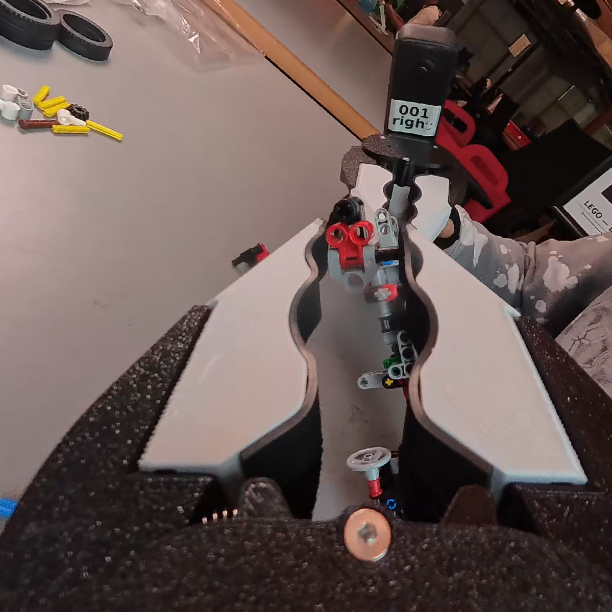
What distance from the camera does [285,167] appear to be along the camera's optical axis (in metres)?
0.458

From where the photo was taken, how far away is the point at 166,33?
0.472 meters

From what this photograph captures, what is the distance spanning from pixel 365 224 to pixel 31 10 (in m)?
0.355

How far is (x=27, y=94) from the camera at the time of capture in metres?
0.291

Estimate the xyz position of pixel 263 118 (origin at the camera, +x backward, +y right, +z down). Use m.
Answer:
(-0.498, -0.048, -0.233)

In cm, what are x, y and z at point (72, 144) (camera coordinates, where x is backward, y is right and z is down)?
(-28.8, -15.0, -10.9)

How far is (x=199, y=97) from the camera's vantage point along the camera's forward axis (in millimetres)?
433

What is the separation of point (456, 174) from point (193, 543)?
0.292 metres

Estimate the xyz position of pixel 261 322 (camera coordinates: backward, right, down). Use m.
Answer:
(-0.094, -0.009, 0.003)

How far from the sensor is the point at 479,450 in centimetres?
6.5

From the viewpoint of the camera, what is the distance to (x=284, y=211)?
40.1cm

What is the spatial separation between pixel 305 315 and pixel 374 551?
0.058 metres

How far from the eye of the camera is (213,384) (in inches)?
3.21

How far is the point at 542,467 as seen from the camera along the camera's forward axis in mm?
61

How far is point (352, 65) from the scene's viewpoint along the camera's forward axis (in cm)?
89.7
